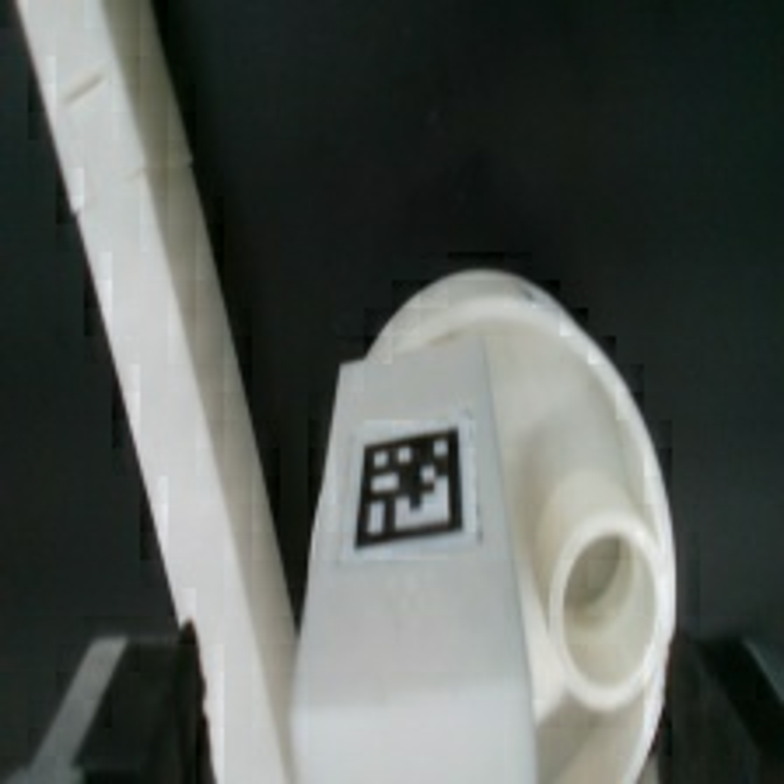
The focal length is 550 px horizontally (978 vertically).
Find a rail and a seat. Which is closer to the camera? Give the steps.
Rail: at (159, 386), depth ~ 15.0 cm
Seat: at (474, 421), depth ~ 11.4 cm
Compare the depths: 11.4 < 15.0
Closer: seat
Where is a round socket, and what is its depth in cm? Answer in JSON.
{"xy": [603, 596], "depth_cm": 17.0}
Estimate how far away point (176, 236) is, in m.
0.155
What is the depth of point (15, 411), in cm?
18.7
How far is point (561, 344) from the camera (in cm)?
15.3
